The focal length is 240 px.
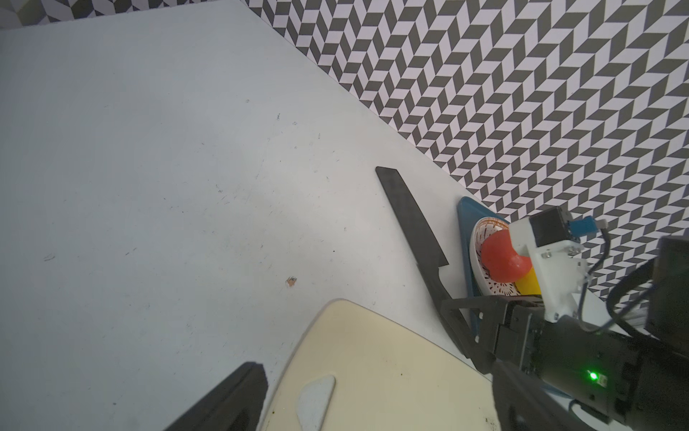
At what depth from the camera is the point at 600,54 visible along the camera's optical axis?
1.201 ft

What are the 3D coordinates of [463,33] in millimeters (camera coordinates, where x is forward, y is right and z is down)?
(401, 184, -291)

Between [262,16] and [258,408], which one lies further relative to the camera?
[262,16]

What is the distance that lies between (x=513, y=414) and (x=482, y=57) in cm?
49.7

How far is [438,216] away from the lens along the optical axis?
464mm

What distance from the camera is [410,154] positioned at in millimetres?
528

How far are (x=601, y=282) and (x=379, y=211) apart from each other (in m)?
0.694

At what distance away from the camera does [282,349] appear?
216mm

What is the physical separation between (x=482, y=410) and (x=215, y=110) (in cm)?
48.0

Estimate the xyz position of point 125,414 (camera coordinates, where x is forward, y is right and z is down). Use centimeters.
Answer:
(15.2, -14.4, 11.5)

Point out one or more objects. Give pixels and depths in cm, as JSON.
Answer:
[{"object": "worktop", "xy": [149, 149], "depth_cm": 24.0}]

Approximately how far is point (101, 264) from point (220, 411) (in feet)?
0.610

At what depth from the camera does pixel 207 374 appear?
18.1 centimetres

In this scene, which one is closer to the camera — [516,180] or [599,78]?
[599,78]

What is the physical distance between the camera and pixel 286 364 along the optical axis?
0.694 feet

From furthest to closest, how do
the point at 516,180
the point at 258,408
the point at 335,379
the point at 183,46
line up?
1. the point at 516,180
2. the point at 183,46
3. the point at 335,379
4. the point at 258,408

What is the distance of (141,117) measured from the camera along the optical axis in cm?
25.2

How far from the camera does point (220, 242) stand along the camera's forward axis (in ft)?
0.759
